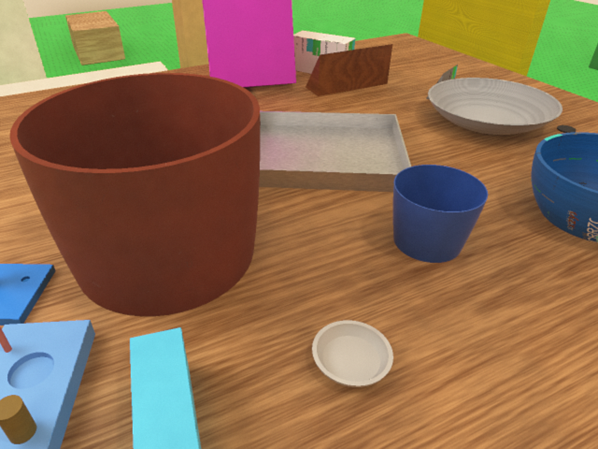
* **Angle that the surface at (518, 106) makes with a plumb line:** 58 deg
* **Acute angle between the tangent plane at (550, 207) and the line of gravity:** 23 deg
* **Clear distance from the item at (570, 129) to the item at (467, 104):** 2.5 cm
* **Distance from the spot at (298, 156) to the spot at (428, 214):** 24.0 cm
